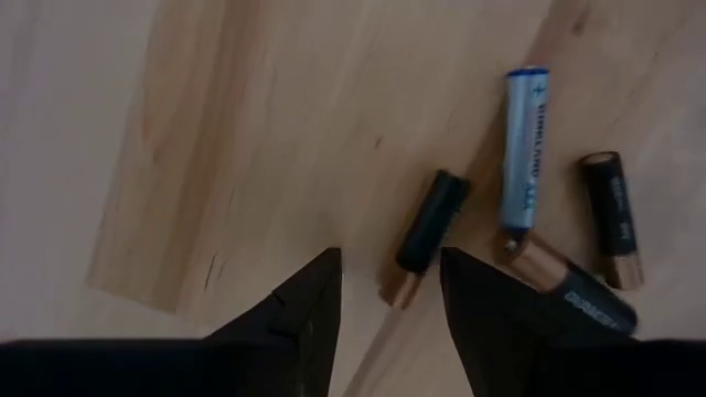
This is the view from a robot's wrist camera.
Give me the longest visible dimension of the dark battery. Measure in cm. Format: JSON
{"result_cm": 3.1}
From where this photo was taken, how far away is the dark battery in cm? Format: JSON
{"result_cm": 10.2}
